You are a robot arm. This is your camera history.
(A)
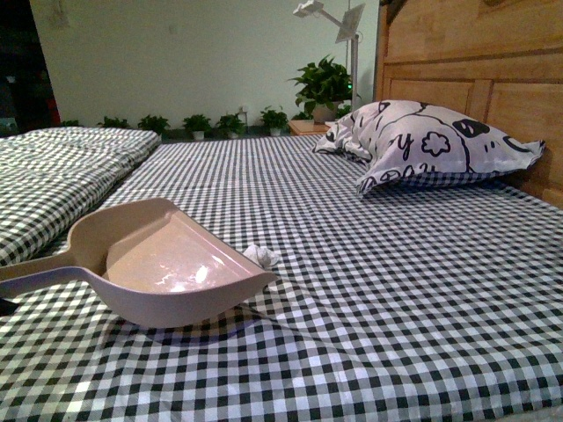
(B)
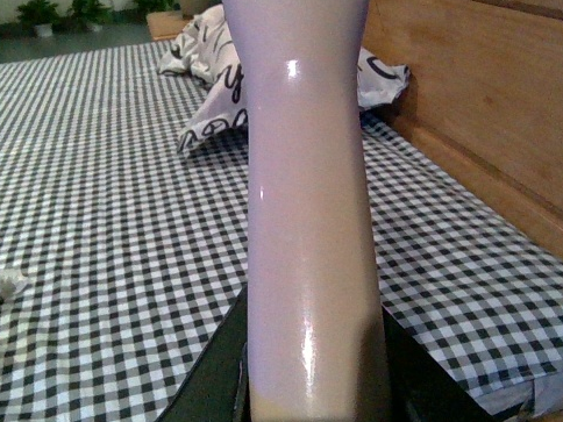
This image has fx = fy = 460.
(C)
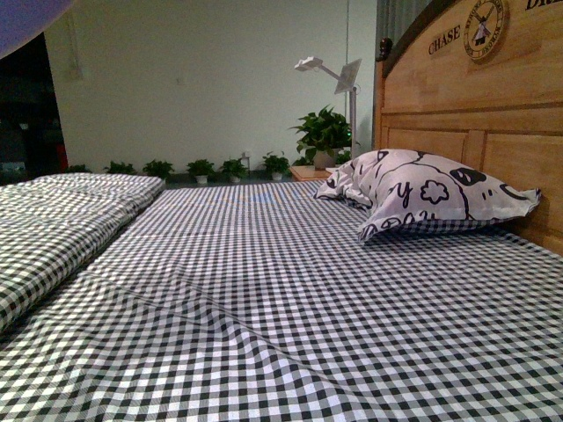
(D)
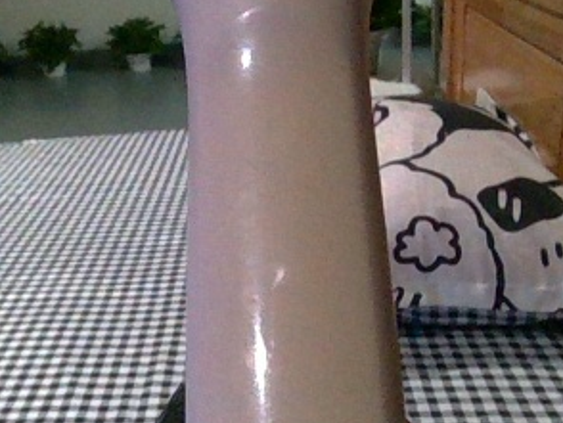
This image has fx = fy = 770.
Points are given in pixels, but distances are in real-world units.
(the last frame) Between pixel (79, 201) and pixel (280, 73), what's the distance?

Roughly 50 in

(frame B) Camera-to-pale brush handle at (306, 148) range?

Roughly 3 in

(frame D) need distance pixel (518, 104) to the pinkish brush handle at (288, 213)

Roughly 47 in

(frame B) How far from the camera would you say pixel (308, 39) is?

Roughly 4 in

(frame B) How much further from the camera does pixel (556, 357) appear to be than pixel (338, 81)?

Roughly 13 in

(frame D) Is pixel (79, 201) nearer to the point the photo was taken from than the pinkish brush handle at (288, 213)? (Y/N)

N

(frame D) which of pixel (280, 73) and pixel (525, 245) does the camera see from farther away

Pixel (525, 245)

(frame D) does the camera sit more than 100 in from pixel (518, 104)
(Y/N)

N

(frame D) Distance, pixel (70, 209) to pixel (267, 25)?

Roughly 49 in

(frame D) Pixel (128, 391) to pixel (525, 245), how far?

Roughly 18 in

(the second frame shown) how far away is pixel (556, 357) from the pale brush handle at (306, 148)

Roughly 18 in

